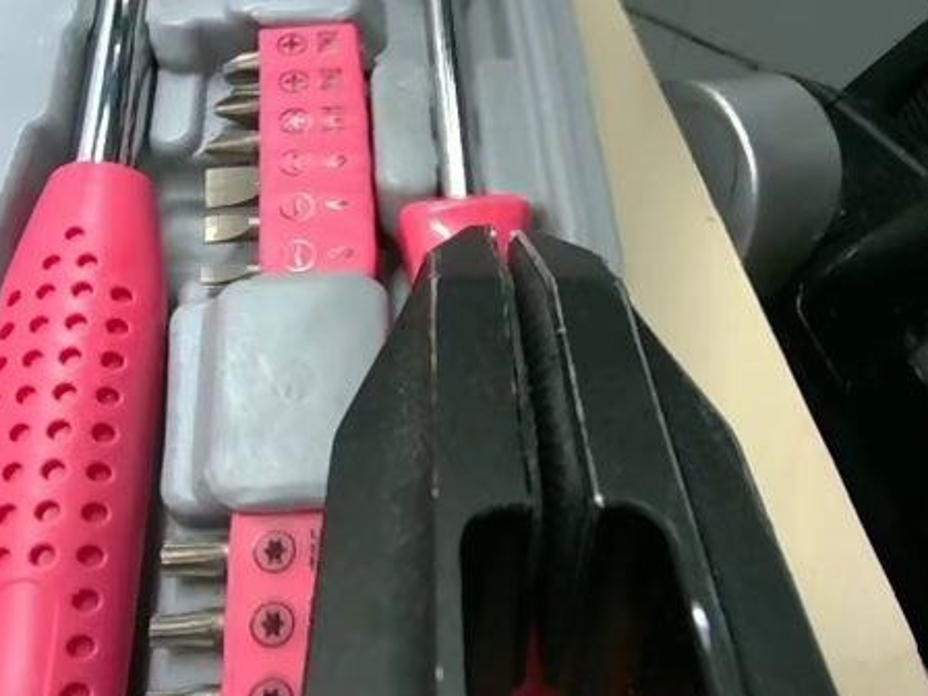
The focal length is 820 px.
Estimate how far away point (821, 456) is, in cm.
11.2
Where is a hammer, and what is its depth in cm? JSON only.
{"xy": [46, 421], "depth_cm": 9.1}
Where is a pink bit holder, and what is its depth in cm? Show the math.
Location: (295, 152)
Opposite edges: (259, 149), (371, 149)
Size in pixels = 371 - 259 = 112 px
Physical size ≈ 1.6 cm
Depth = focal length · physical size / size in pixels = 820 · 1.6 / 112 = 11.7 cm
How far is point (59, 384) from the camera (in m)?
0.093
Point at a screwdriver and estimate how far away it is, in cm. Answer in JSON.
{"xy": [438, 48], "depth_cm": 12.7}
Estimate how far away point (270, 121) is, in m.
0.118
